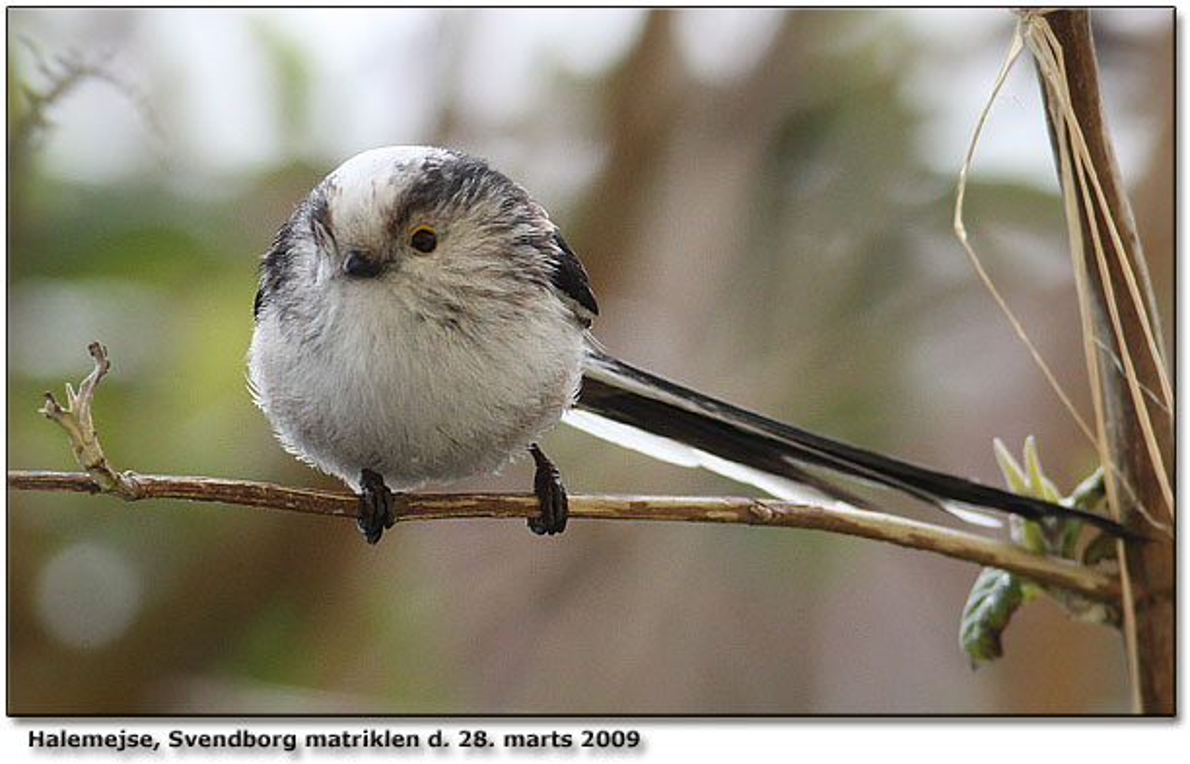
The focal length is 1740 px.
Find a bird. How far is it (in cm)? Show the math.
Location: (496, 356)
Edge pixels: (263, 271), (1126, 535)
Size in the image = √((1126 − 263)² + (535 − 271)²) = 902 px
True size ≈ 13.5 cm
Distance from the camera = focal length × true size ÷ size in the image = 1740 × 13.5 ÷ 902 = 26.0 cm
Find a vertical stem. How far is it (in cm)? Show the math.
Location: (1111, 372)
Edge pixels: (1076, 10), (1163, 710)
Size in the image = √((1163 − 1076)² + (710 − 10)²) = 705 px
True size ≈ 11.5 cm
Distance from the camera = focal length × true size ÷ size in the image = 1740 × 11.5 ÷ 705 = 28.4 cm
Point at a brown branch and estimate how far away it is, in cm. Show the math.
Location: (615, 510)
Edge pixels: (16, 471), (1113, 580)
Size in the image = √((1113 − 16)² + (580 − 471)²) = 1102 px
True size ≈ 16.3 cm
Distance from the camera = focal length × true size ÷ size in the image = 1740 × 16.3 ÷ 1102 = 25.7 cm
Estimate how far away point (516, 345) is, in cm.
26.1
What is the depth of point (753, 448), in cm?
29.3
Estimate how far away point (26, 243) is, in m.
0.315
